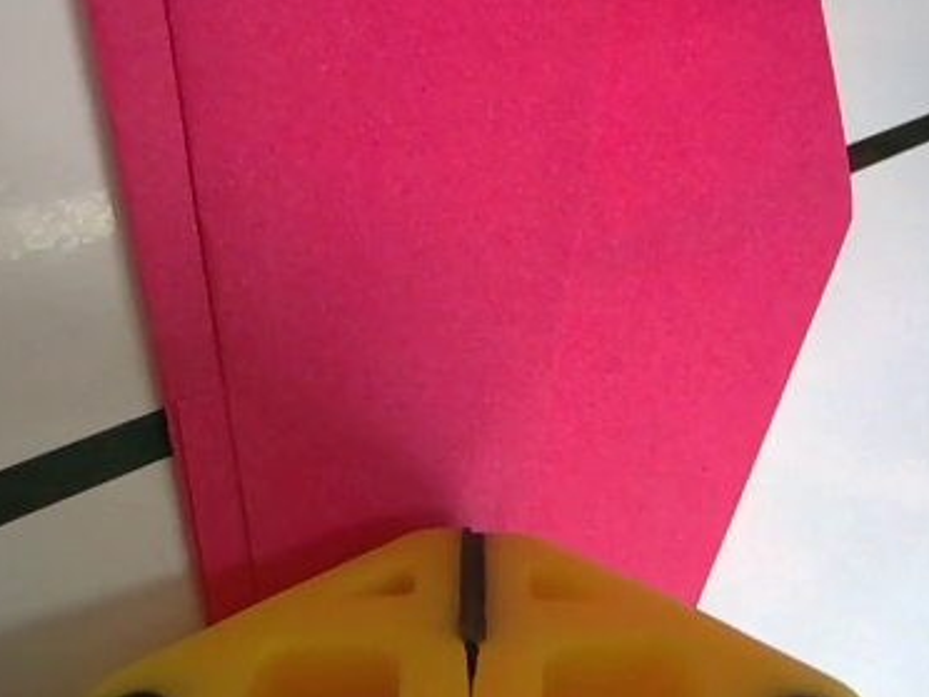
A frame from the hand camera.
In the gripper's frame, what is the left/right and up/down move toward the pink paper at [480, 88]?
0.1 centimetres right, 4.0 centimetres up
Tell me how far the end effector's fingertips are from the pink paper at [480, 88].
4.8 centimetres
